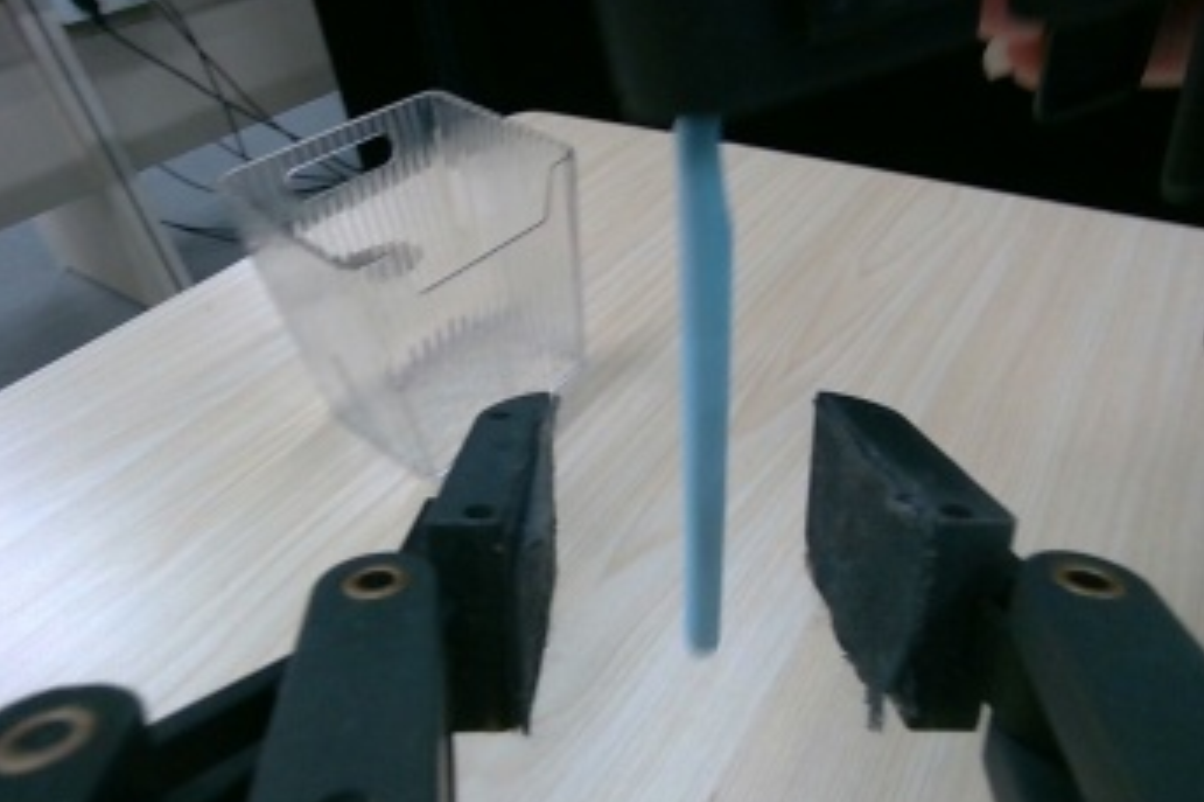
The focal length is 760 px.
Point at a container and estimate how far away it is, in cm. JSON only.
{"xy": [407, 215], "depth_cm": 34.8}
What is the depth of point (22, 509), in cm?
31.8
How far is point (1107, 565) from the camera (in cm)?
6.8
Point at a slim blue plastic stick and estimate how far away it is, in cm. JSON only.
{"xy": [698, 190], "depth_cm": 9.6}
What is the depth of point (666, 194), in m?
0.49
